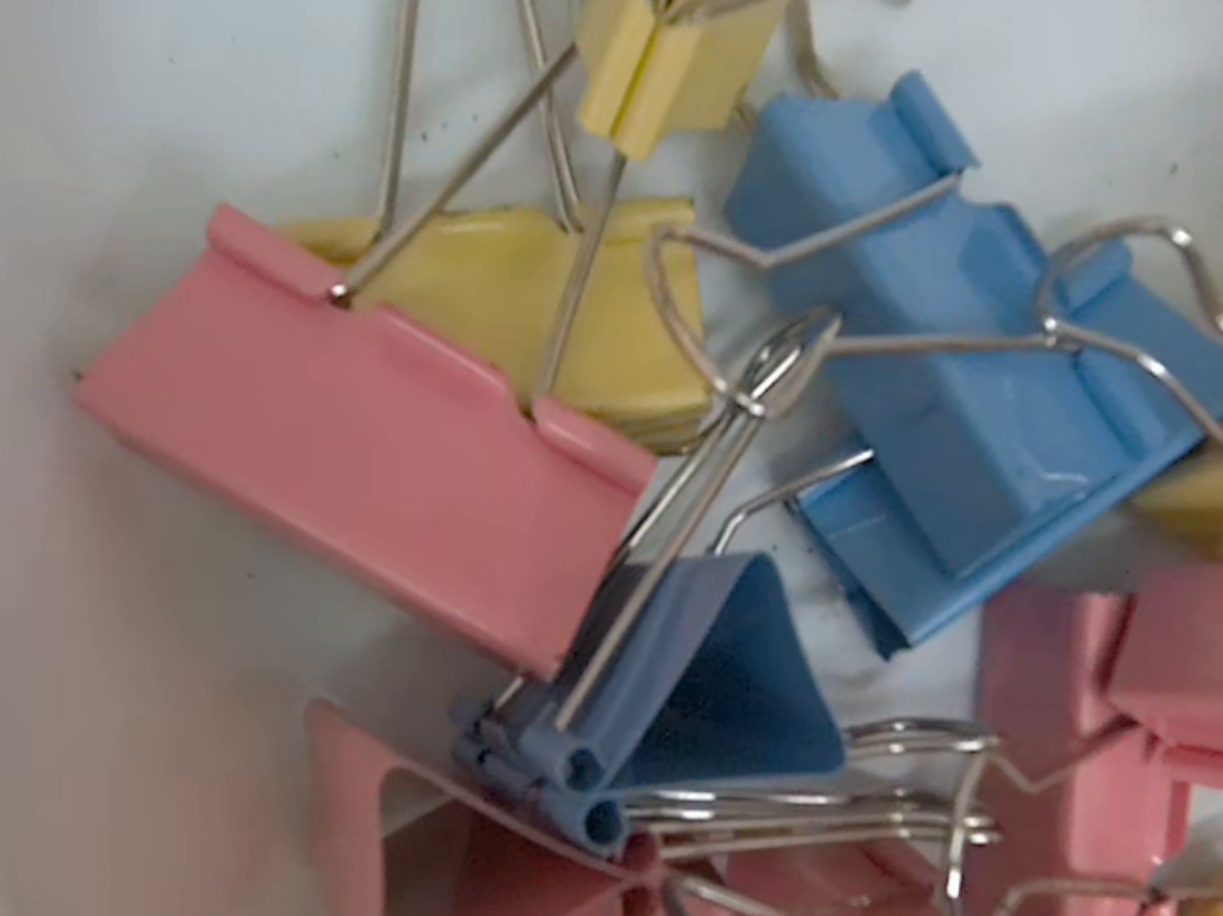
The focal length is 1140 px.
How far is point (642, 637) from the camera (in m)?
0.122
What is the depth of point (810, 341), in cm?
13.0
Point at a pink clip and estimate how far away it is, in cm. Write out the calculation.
Position in the image: (307, 407)
Edges: (151, 308), (603, 572)
Size in the image = √((603 − 151)² + (572 − 308)²) = 523 px
Real size ≈ 5.0 cm
Depth = focal length × real size ÷ size in the image = 1140 × 5.0 ÷ 523 = 10.9 cm
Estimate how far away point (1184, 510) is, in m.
0.140
